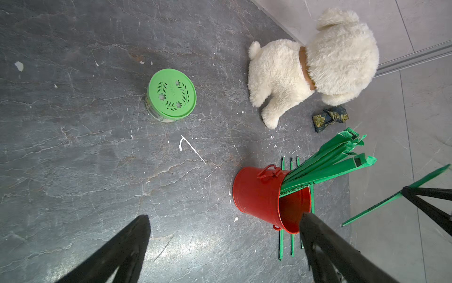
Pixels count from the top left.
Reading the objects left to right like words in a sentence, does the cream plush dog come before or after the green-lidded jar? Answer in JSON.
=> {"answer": "after"}
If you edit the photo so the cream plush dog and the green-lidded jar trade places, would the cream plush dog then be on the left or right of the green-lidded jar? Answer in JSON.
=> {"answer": "left"}
